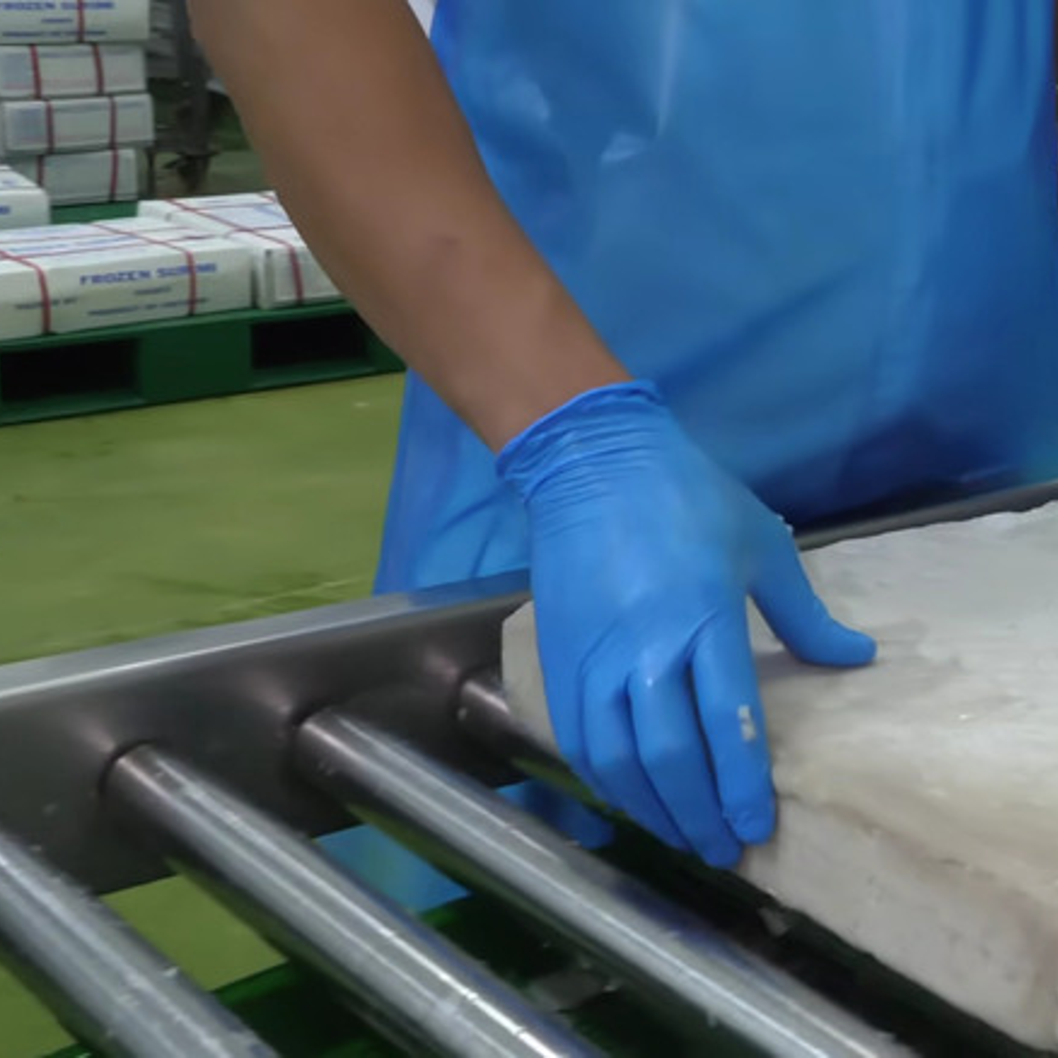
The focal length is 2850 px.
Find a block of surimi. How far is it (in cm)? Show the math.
Location: (262, 240)
Edge pixels: (155, 199), (339, 298)
Span in pixels = sqrt((339 - 155)^2 + (298 - 199)^2) = 209 px
Physical span ≈ 29.3 cm
Depth = focal length * physical span / span in pixels = 2850 * 29.3 / 209 = 399.5 cm
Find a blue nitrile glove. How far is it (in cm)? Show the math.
Location: (660, 614)
Edge pixels: (597, 392), (728, 861)
Span in pixels = sqrt((728 - 597)^2 + (861 - 392)^2) = 487 px
Physical span ≈ 20.1 cm
Depth = focal length * physical span / span in pixels = 2850 * 20.1 / 487 = 117.6 cm
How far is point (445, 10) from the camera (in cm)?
147.9
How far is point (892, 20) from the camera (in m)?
1.49
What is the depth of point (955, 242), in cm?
153.8
